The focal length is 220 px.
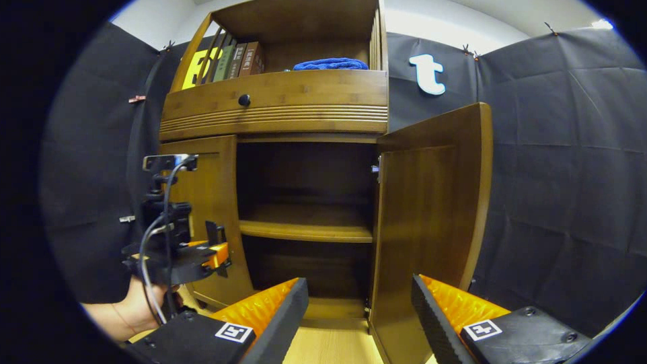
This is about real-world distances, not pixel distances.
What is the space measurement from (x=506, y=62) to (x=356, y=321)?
147.2 cm

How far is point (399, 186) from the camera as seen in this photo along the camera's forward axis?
28.0 centimetres

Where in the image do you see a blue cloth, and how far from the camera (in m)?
[330, 63], 0.465 m

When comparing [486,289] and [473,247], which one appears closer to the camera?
[473,247]

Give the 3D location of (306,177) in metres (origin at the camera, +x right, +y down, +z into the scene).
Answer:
(-0.066, -0.020, 0.816)

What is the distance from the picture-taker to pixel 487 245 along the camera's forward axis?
0.79m

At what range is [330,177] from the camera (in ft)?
2.65

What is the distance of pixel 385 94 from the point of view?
0.37 meters

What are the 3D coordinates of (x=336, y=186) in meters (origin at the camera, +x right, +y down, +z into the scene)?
(0.049, 0.020, 0.809)

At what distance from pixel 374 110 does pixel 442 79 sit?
0.85 metres

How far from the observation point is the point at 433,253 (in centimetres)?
17.8

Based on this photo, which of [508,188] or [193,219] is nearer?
[193,219]

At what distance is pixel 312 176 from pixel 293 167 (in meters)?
0.08

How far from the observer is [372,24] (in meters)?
0.59

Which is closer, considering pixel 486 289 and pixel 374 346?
pixel 374 346

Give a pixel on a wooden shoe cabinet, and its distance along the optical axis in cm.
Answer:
(275, 112), 39.8 cm

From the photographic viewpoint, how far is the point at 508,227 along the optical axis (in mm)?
683

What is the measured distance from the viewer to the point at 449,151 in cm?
15.6

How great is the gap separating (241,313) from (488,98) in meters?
1.30

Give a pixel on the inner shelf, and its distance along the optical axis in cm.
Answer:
(305, 230), 47.9 cm
